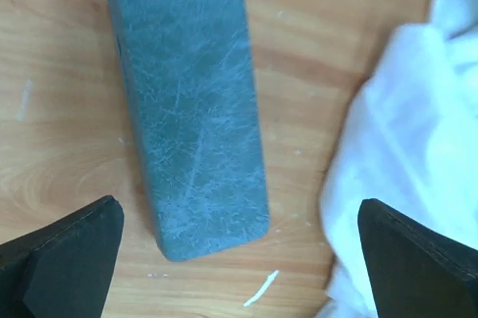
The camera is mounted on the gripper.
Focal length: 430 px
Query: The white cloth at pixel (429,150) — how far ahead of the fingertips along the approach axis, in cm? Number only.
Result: 8.4
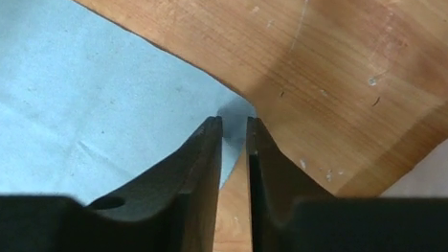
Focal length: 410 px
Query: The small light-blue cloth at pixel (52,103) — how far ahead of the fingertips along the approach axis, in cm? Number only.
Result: 1.4
